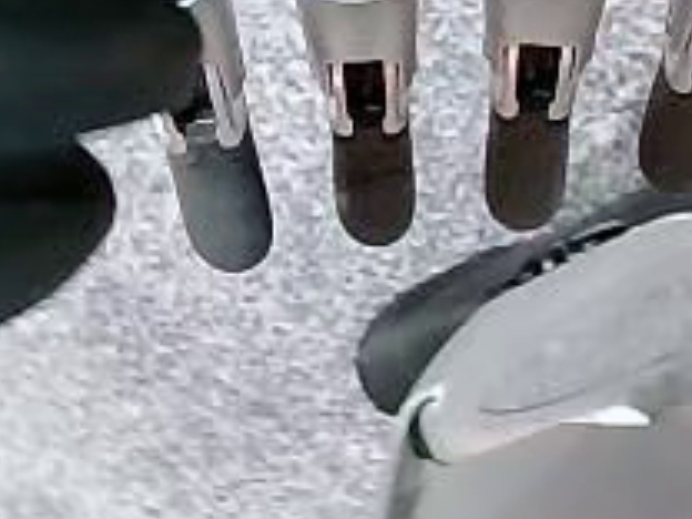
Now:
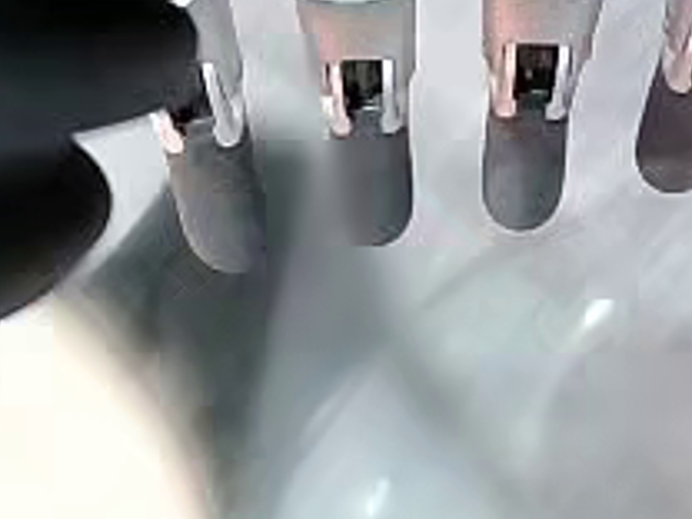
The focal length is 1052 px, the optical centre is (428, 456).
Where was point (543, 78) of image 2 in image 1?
on the gripper
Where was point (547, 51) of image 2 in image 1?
on the gripper
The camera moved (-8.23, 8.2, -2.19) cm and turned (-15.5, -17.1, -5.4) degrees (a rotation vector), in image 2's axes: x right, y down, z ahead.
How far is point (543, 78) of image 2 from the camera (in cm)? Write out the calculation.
In image 1: it moves with the camera, so can't triangulate
Estimated depth: about 14.5 cm
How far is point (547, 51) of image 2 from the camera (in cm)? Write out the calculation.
In image 1: it moves with the camera, so can't triangulate
Estimated depth: about 14.0 cm
